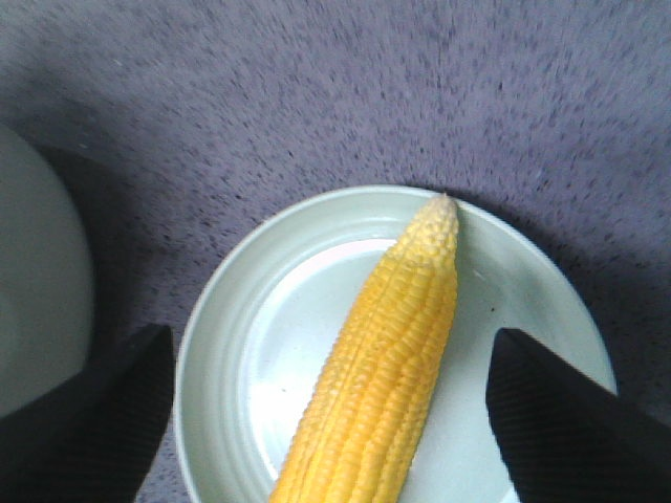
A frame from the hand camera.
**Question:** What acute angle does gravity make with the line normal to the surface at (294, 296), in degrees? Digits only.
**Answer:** 11

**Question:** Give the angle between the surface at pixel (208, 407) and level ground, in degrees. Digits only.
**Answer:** 47

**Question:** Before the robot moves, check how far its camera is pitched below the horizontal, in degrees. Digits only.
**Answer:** 73

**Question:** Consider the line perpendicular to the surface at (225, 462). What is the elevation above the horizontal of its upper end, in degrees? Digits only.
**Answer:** 49

